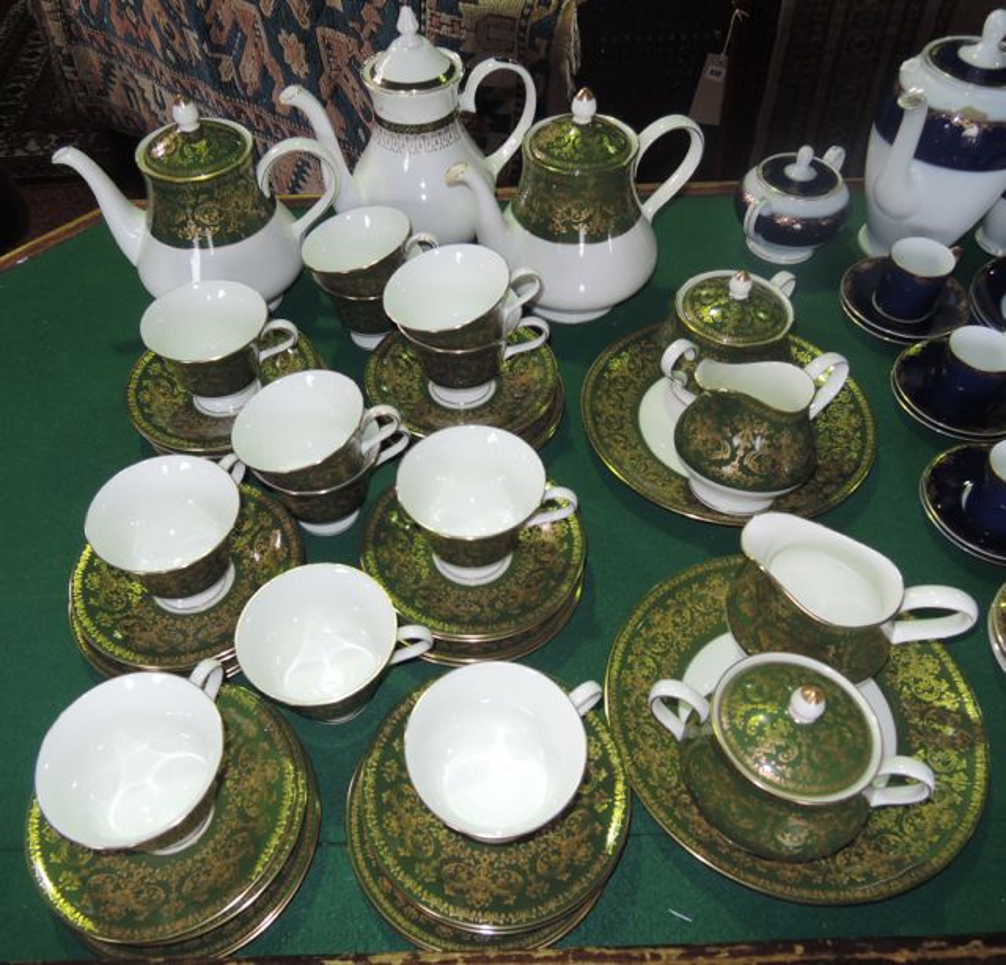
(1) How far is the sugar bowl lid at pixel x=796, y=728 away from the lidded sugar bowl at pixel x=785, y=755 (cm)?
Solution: 1.4 cm
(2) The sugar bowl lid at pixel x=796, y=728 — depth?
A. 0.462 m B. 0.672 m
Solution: B.
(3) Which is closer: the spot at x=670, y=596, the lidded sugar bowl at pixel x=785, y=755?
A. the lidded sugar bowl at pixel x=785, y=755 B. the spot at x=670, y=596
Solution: A.
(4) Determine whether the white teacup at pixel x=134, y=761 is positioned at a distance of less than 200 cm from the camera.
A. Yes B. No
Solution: A.
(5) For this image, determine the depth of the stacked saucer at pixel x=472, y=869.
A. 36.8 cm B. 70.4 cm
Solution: B.
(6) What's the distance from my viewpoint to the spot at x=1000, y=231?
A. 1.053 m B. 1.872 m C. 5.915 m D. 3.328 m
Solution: A.
